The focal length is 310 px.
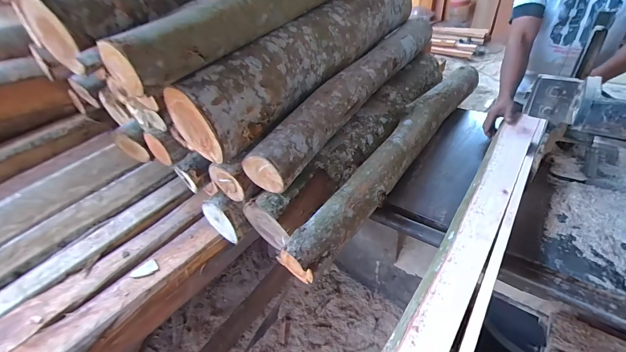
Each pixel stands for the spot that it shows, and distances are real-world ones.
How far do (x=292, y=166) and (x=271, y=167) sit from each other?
6.2 cm

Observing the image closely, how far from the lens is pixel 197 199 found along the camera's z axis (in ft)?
3.897

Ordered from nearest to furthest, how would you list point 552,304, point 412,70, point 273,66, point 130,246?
point 273,66 → point 552,304 → point 130,246 → point 412,70

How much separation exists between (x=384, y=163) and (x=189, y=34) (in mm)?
602

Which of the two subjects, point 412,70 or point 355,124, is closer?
point 355,124

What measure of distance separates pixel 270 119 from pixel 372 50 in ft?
1.790

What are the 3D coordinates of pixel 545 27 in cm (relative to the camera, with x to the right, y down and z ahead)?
(86.2, -55.0, 108.9)

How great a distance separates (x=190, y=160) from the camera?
97.2cm

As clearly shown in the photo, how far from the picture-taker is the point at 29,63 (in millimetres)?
1368

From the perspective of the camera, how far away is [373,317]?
1.430m

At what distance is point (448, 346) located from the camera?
0.559 m

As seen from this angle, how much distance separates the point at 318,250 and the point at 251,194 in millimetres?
307

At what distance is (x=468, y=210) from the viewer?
30.94 inches

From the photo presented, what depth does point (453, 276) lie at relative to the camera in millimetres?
659

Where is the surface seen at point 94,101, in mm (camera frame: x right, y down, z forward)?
(-921, -316, 1358)

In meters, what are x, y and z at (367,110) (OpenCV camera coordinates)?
(0.208, -0.248, 1.144)

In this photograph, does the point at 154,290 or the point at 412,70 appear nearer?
the point at 154,290

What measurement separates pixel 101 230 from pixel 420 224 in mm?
1110

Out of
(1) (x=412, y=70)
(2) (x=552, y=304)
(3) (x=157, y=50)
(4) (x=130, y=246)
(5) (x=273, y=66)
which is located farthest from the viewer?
(1) (x=412, y=70)

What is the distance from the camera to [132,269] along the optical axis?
1052 millimetres

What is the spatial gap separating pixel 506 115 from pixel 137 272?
4.455 feet

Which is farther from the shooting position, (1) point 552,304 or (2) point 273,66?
(1) point 552,304

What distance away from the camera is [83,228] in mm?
1161
